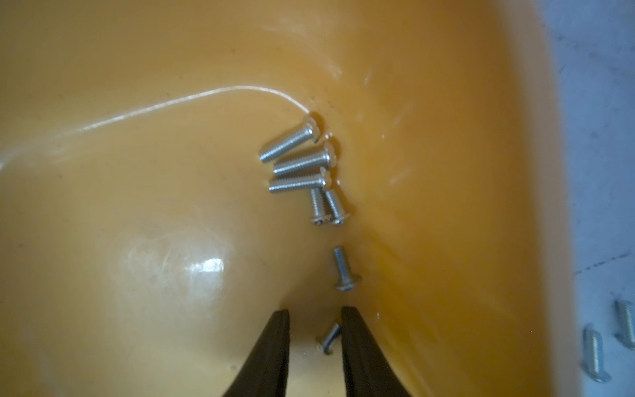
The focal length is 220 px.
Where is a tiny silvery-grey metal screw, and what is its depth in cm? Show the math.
Pixel: (305, 131)
Endpoints: (265, 162), (317, 124)
Apparent span = √((317 - 265)² + (162 - 124)²) = 64 px
Real span ≈ 2.4 cm
Depth = focal length × real span / apparent span = 220 × 2.4 / 64 = 8.2 cm
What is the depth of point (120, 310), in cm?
8.9
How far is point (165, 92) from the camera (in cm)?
7.8
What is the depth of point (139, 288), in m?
0.088
